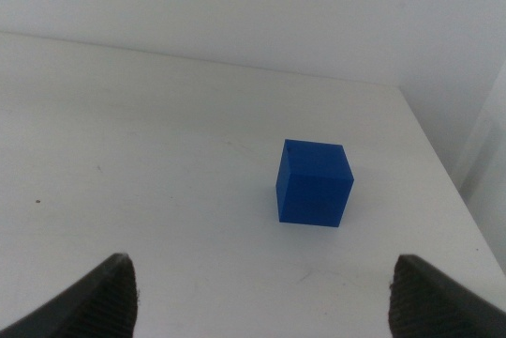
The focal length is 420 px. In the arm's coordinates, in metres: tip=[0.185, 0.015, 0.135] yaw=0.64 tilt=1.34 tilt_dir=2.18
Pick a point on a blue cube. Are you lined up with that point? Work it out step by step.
Blue cube: at (315, 179)
Where the gripper would land if lowered vertically: below the picture
Gap right in the picture ≈ 0.061 m
Gap up in the picture ≈ 0.189 m
Picture right, in the arm's axes = (cos(yaw), sin(yaw)) = (cos(0.64), sin(0.64)) = (0.802, 0.597)
Picture up, in the arm's axes = (-sin(yaw), cos(yaw)) = (-0.597, 0.802)
Move = gap right × picture right + gap up × picture up = 0.061 × (0.802, 0.597) + 0.189 × (-0.597, 0.802) = (-0.064, 0.188) m
New position = tip + move = (0.185, 0.015) + (-0.064, 0.188) = (0.121, 0.203) m
Length of the move = √((-0.064)² + 0.188²) = 0.199 m
Lined up (within 0.02 m)? 0.199 ≥ 0.02, so no
